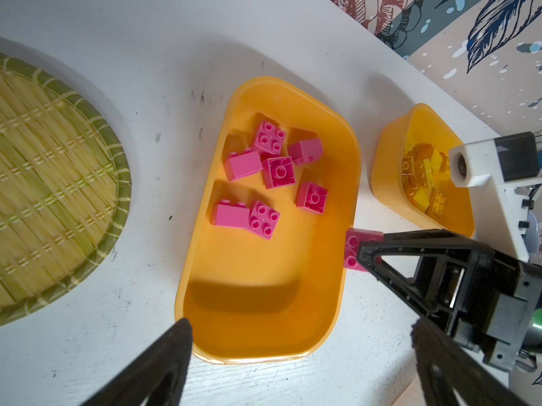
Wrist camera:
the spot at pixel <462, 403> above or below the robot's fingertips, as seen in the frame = Below.
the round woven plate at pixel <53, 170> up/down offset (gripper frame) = Up 26 millimetres.
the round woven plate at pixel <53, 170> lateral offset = Left 192 millimetres.
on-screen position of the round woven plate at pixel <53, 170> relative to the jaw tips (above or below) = Above.
